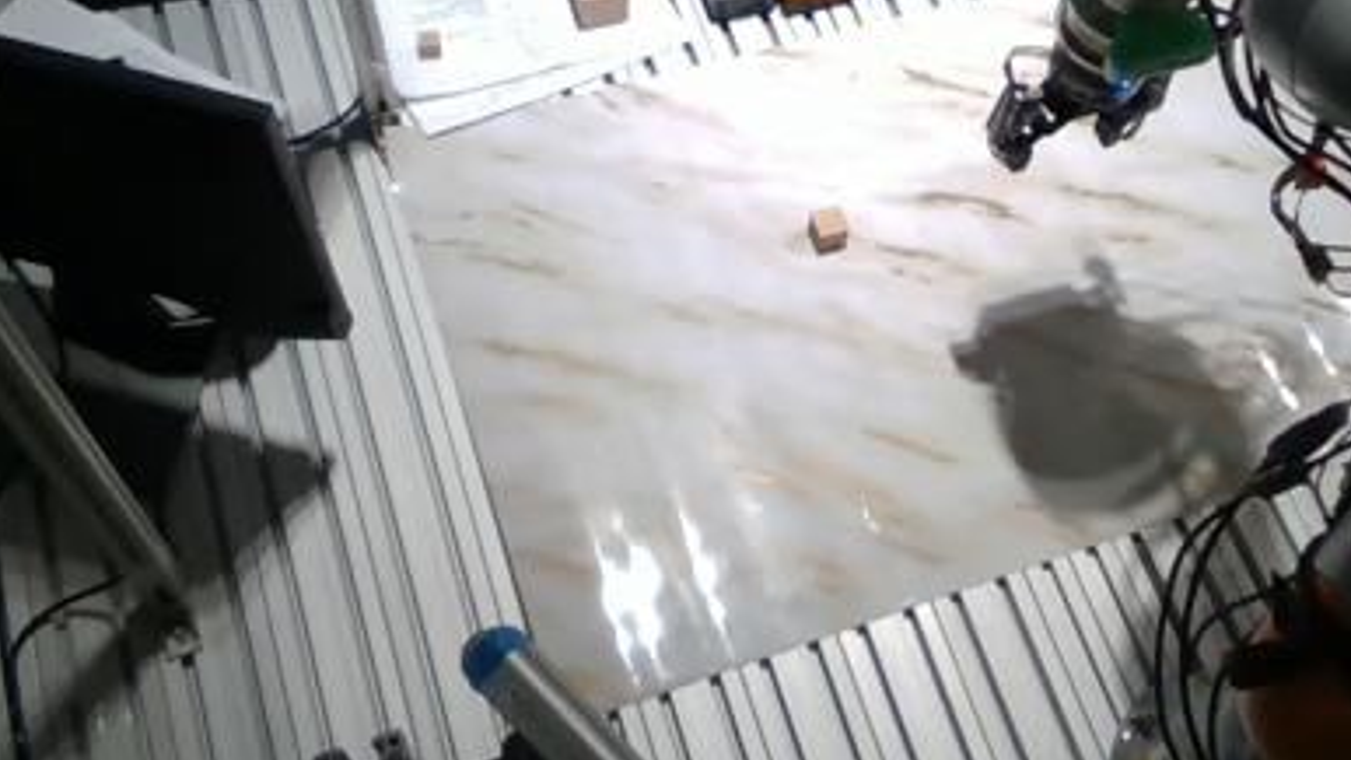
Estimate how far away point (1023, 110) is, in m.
1.23
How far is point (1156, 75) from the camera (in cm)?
126.7
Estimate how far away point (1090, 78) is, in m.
1.20
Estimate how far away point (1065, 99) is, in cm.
124.5
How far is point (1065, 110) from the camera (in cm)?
125.5
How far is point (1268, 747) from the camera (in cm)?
97.3
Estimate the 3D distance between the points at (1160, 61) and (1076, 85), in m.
0.10
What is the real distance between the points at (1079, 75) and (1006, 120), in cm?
7.8
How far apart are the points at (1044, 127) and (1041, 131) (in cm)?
0.4
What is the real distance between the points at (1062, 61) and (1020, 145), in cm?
9.5
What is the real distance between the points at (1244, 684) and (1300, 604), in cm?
6.8
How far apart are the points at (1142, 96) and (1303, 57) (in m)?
0.45
